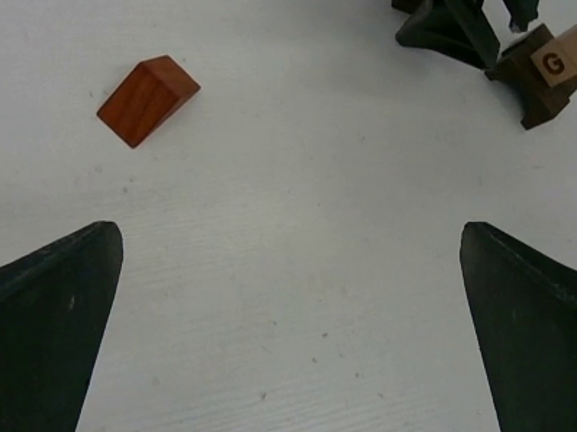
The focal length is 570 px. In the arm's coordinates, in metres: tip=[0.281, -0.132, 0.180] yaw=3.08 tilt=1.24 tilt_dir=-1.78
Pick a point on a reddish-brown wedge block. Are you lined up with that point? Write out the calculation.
Reddish-brown wedge block: at (157, 87)
Going straight down, the gripper lands at: (163, 329)
Error right in the image ~ -0.021 m
Error up in the image ~ 0.129 m
Image right, in the arm's axes = (cos(yaw), sin(yaw)) = (cos(3.08), sin(3.08)) = (-0.998, 0.062)
Image up, in the arm's axes = (-sin(yaw), cos(yaw)) = (-0.062, -0.998)
Move = error right * image right + error up * image up = -0.021 * (-0.998, 0.062) + 0.129 * (-0.062, -0.998) = (0.013, -0.130) m
Goal = tip + move = (0.281, -0.132) + (0.013, -0.130) = (0.294, -0.262) m
Length of the move = sqrt(0.013**2 + (-0.130)**2) = 0.131 m
Lined up (within 0.02 m)? 0.131 >= 0.02, so no
